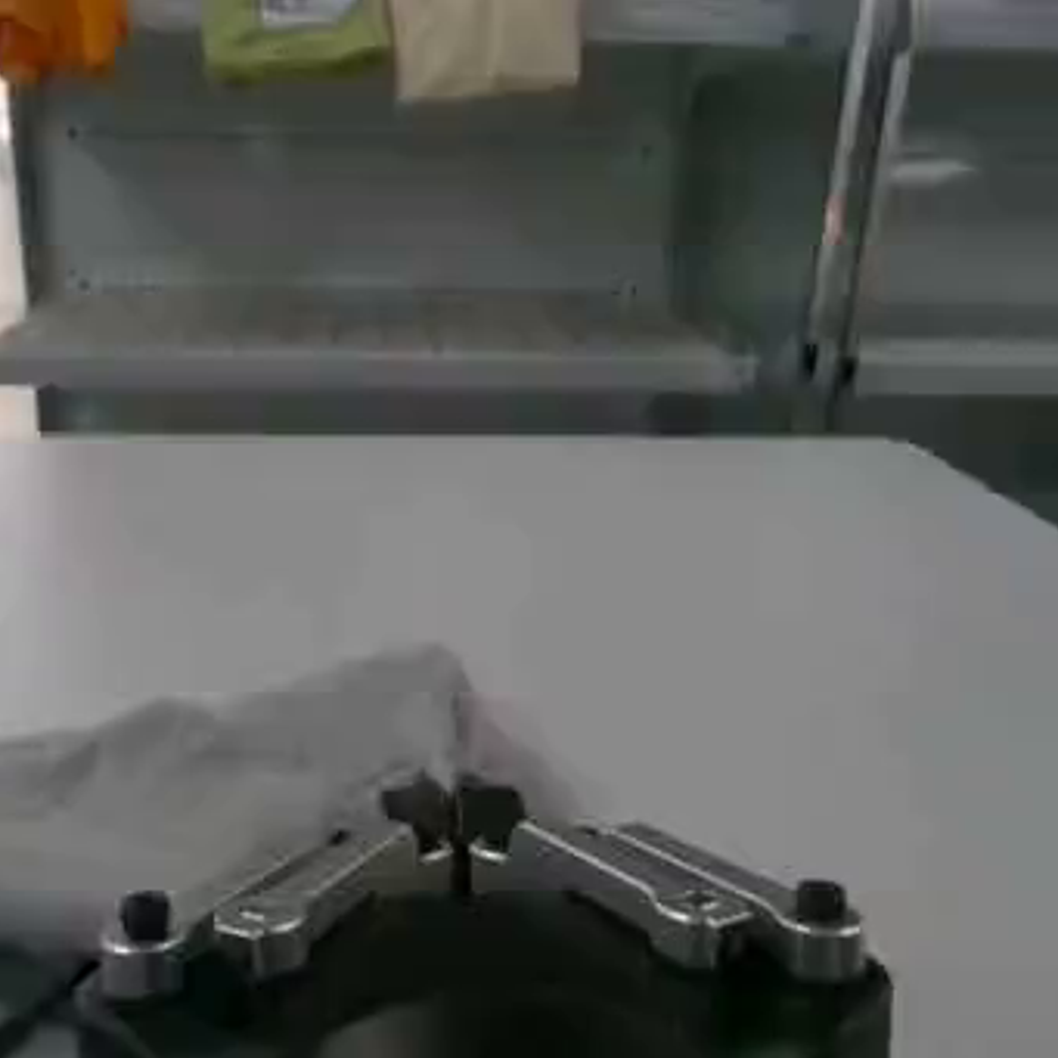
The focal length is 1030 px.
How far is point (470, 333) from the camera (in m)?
1.243
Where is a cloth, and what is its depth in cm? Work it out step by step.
Location: (485, 44)
Endpoints: (395, 49), (578, 49)
Span in pixels = 578 − 395 = 183 px
Actual span ≈ 18.7 cm
Distance from the camera = focal length × actual span ÷ span in pixels = 1030 × 18.7 ÷ 183 = 105.3 cm
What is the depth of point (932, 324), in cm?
140.3
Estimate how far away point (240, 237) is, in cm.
145.8
